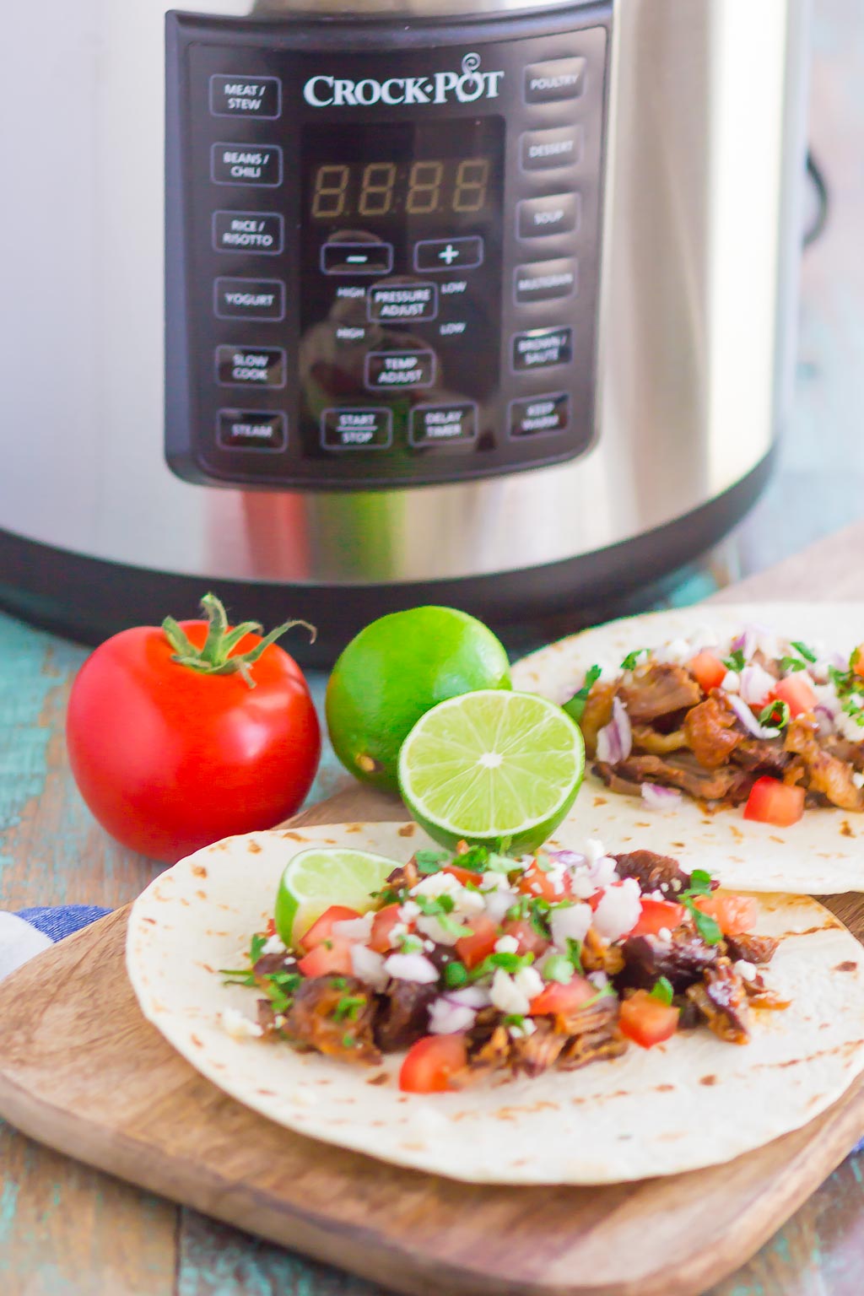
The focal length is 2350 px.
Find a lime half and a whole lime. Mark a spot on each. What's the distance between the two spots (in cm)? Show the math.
Lime half: at (491, 769), depth ≈ 64.1 cm
Whole lime: at (404, 683), depth ≈ 66.4 cm
Difference across the image ≈ 3.3 cm
Depth difference = 66.4 - 64.1 = 2.3 cm
Distance = sqrt(difference across the image^2 + depth difference^2) = sqrt(3.3^2 + 2.3^2) = 4.0 cm
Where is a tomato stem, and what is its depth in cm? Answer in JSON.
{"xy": [223, 642], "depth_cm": 66.6}
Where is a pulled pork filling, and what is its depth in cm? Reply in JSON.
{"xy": [518, 963], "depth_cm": 57.2}
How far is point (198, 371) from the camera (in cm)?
70.2
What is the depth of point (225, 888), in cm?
62.6
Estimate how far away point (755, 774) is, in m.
0.687
